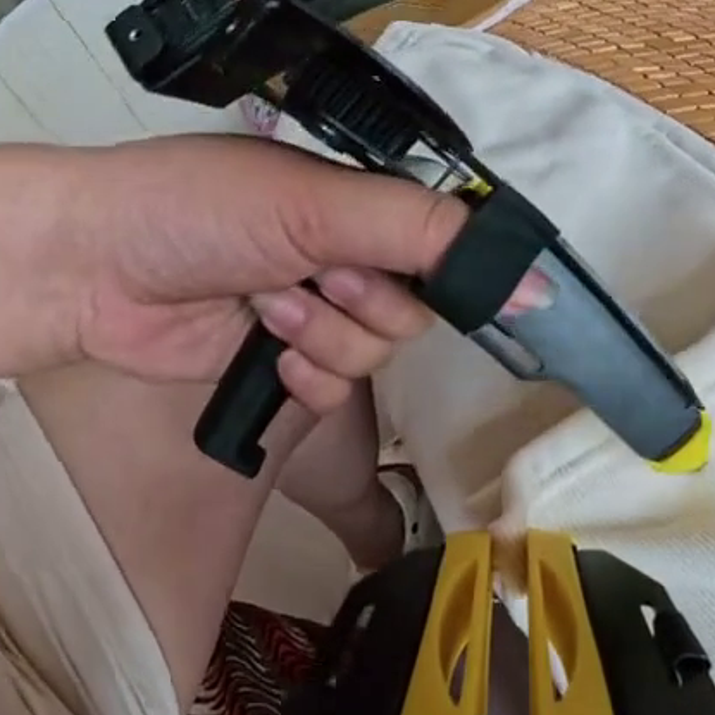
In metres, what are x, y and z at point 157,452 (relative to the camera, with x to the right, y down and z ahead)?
(-0.121, 0.048, 0.284)

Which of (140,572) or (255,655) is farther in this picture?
(255,655)

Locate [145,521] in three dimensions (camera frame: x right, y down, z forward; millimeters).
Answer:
(-128, 84, 266)

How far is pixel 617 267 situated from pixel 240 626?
42.2cm

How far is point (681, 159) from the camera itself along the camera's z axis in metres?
0.288

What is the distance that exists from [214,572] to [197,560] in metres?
0.016

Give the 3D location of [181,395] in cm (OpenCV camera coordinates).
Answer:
(-10.9, 1.8, 30.2)

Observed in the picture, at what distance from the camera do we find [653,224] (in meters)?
0.271

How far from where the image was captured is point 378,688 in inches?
2.59

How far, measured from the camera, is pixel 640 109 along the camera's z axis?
32.5cm

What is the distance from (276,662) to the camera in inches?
15.20

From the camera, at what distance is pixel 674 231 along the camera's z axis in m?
0.264

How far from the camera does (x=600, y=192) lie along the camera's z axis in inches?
11.63

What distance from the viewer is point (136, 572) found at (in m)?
0.252

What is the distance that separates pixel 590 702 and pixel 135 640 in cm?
26.4

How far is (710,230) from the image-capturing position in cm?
25.8

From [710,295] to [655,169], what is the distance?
0.116m

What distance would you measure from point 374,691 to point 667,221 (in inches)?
12.42

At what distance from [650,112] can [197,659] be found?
0.498 m
